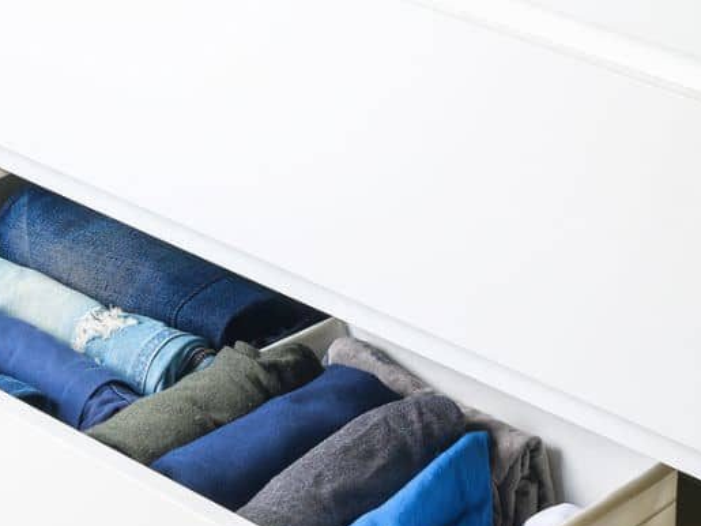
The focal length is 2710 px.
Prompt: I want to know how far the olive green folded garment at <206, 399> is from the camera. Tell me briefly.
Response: I'd say 2.30 meters.

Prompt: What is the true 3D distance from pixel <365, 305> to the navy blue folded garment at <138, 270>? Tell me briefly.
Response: Roughly 0.33 meters.

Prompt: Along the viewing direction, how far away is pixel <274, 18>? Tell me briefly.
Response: 2.15 meters.

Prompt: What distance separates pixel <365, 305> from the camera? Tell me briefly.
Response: That's 2.21 meters.

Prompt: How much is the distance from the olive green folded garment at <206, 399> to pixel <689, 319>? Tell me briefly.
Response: 0.49 meters or so.

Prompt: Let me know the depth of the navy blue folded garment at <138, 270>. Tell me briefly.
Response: The navy blue folded garment at <138, 270> sits about 2.48 meters away.

